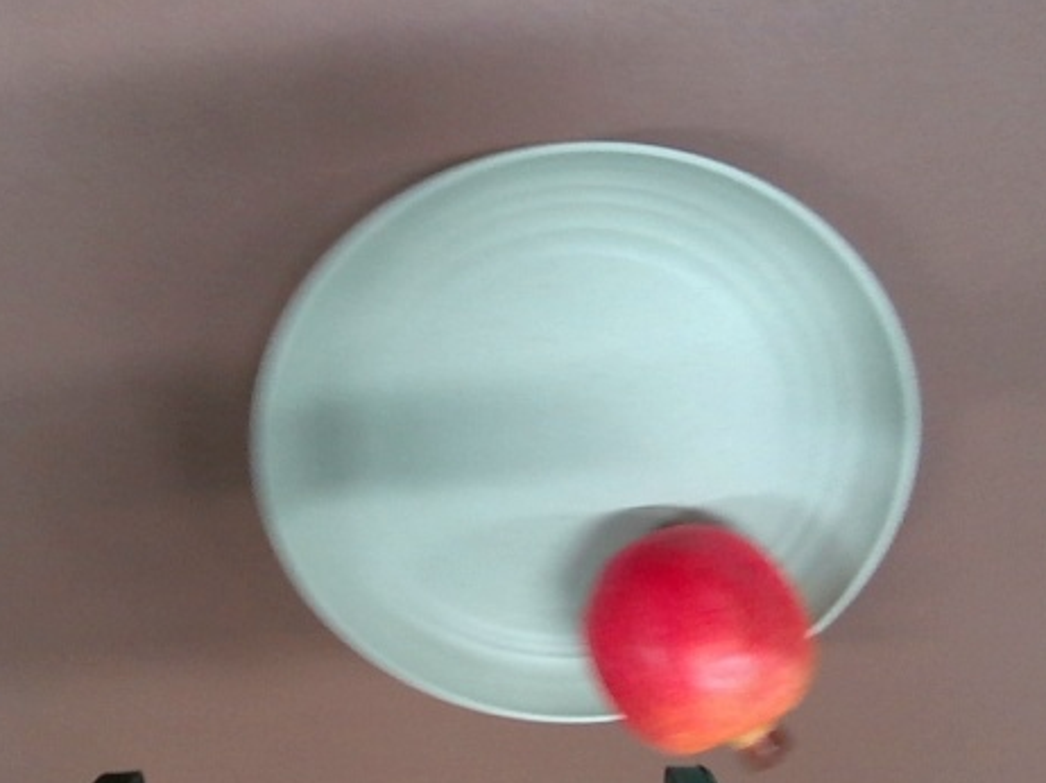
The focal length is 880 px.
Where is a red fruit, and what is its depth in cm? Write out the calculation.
Position in the image: (700, 637)
Edges: (591, 588), (805, 692)
Apparent span = sqrt((805 - 591)^2 + (692 - 588)^2) = 238 px
Actual span ≈ 7.8 cm
Depth = focal length * actual span / apparent span = 880 * 7.8 / 238 = 28.8 cm
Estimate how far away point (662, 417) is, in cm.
31.2
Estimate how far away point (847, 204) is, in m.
0.280
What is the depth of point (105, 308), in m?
0.310
